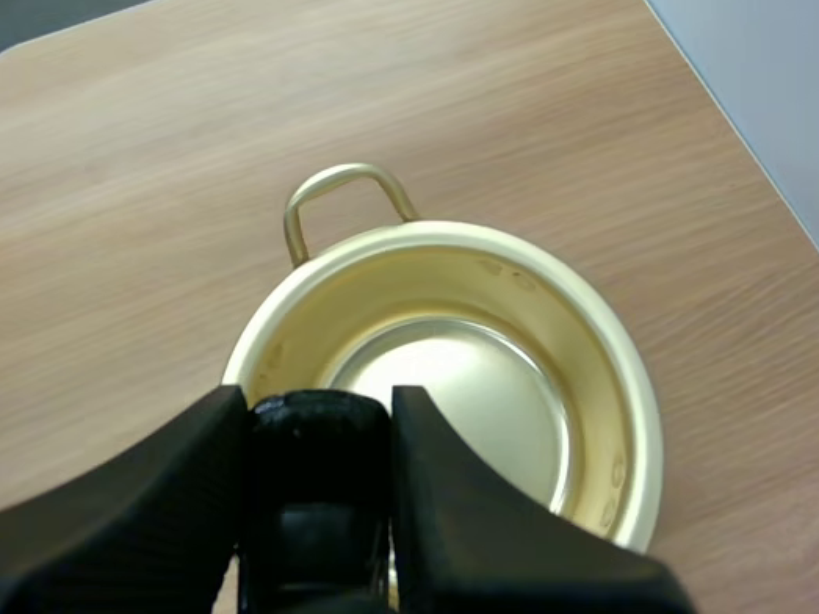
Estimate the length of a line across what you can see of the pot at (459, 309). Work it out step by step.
True span ≈ 15.1 cm
Edge pixels: (289, 276), (658, 417)
Span in pixels = √((658 − 289)² + (417 − 276)²) = 395 px
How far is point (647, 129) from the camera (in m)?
0.344
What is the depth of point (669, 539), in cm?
25.9
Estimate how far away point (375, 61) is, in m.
0.389
